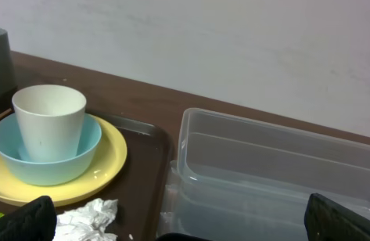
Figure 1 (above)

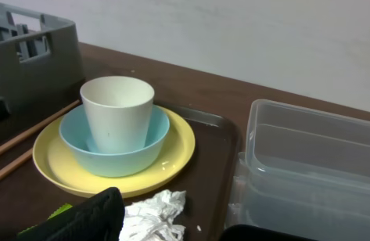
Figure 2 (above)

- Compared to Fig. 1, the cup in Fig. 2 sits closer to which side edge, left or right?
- right
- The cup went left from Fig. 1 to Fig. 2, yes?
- no
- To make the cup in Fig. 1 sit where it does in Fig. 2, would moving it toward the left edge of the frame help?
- no
